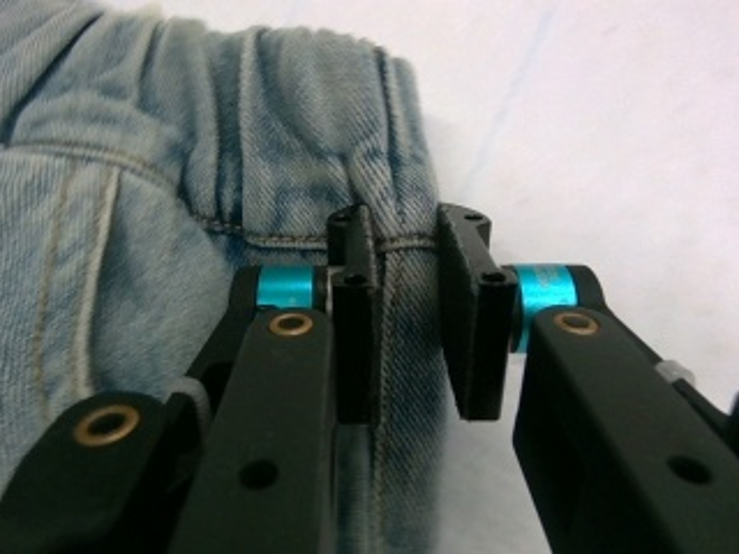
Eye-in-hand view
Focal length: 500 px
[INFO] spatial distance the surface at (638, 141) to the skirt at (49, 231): 150 mm
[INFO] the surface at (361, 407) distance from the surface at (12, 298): 82 mm
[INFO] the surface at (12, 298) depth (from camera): 109 mm
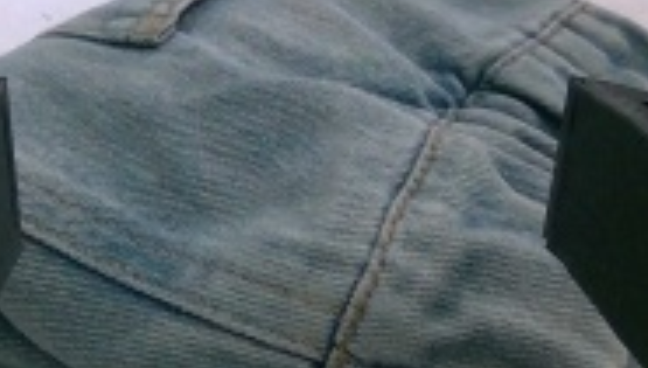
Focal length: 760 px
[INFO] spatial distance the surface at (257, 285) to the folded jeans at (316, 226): 15 mm
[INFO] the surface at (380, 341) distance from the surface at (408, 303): 8 mm
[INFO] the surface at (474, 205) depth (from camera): 143 mm
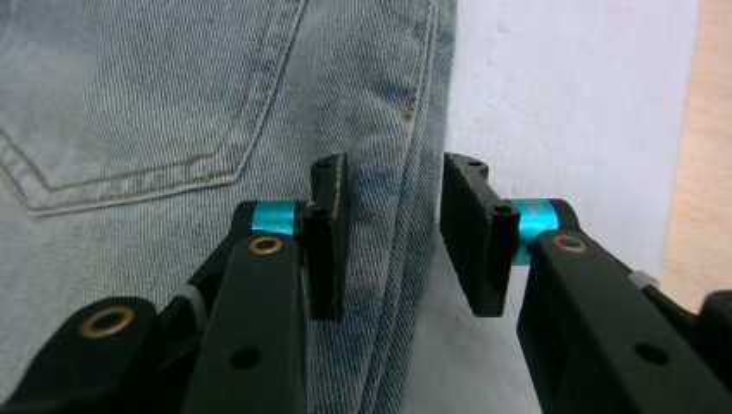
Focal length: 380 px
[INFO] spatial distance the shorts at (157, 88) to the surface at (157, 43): 15 mm
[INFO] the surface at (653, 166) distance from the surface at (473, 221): 75 mm
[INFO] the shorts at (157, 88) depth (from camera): 111 mm
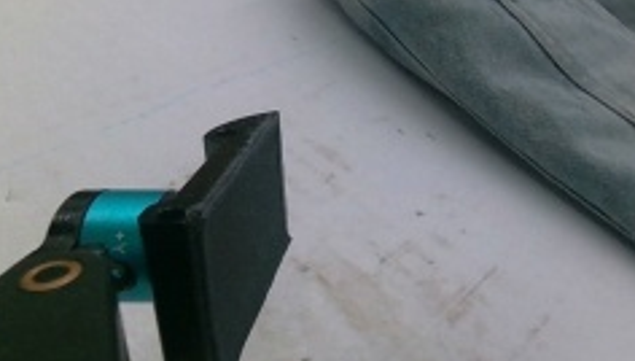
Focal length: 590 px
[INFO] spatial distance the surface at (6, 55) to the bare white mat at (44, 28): 23 mm
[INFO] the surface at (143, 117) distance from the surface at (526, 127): 149 mm
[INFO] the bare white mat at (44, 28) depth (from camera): 271 mm
